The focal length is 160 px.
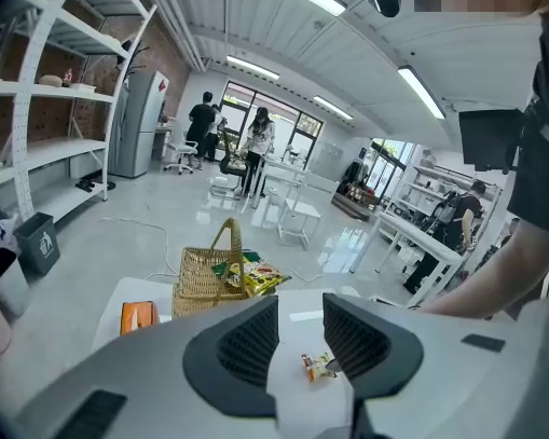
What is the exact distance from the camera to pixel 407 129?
296.8cm

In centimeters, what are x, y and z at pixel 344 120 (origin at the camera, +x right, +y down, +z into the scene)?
(213.7, -316.9, 433.1)

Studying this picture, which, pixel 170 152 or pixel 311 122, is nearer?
pixel 170 152

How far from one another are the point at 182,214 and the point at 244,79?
4313 mm

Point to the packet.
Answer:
[317, 368]

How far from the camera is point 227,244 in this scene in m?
1.52

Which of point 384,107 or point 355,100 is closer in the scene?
point 384,107

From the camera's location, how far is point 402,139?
315.7 centimetres

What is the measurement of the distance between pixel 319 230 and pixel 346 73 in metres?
3.02

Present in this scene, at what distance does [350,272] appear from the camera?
5.474 feet

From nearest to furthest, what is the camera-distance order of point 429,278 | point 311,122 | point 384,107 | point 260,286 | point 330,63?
point 260,286
point 429,278
point 330,63
point 384,107
point 311,122

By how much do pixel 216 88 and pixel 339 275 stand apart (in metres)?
5.25

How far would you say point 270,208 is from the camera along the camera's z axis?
273.9 centimetres

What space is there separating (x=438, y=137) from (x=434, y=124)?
416mm

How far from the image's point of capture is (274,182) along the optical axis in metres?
4.45

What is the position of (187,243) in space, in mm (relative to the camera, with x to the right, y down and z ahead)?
(-753, 204, 1347)

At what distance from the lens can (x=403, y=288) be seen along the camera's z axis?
1.59 metres

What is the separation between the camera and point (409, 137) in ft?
9.74
